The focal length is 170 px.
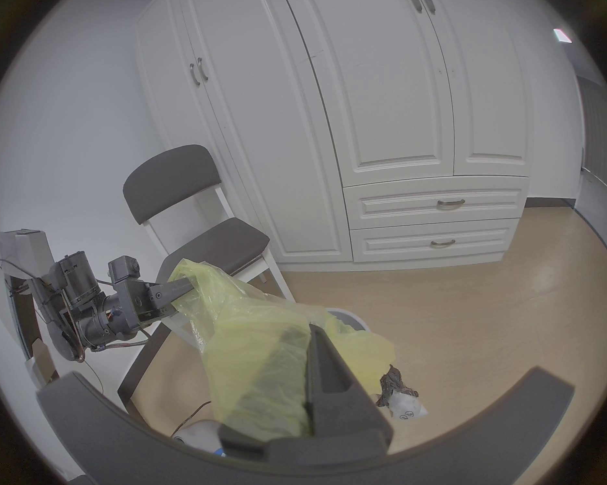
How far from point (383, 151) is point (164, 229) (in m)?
1.168

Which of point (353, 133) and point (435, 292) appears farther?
point (435, 292)

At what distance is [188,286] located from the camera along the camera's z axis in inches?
6.44

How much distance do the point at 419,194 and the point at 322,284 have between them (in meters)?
0.580

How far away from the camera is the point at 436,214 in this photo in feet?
1.725

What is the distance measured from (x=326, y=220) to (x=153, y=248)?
96.3cm

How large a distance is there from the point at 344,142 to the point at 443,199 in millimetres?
405

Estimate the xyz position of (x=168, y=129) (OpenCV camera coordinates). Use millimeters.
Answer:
(-647, -540, 566)

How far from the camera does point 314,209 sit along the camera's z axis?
0.664 metres

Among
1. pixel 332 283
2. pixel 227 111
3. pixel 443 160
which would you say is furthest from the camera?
pixel 332 283

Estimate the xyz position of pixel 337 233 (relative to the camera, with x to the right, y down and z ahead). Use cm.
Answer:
(14.7, -3.7, 70.6)

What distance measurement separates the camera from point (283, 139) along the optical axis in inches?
20.48

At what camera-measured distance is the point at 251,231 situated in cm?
51.0

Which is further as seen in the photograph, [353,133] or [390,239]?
[390,239]

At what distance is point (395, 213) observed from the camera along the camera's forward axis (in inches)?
22.73

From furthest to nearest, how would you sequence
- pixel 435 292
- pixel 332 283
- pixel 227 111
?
1. pixel 332 283
2. pixel 435 292
3. pixel 227 111

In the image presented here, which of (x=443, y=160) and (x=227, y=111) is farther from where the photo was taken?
(x=227, y=111)

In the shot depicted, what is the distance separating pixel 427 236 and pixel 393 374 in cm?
52.0

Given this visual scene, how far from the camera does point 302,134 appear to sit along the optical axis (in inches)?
19.49

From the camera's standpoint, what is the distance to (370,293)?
699mm

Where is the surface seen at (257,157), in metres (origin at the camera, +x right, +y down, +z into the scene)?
(-0.172, -0.321, 0.583)

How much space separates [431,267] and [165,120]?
144.9 cm

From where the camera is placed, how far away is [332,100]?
0.407m
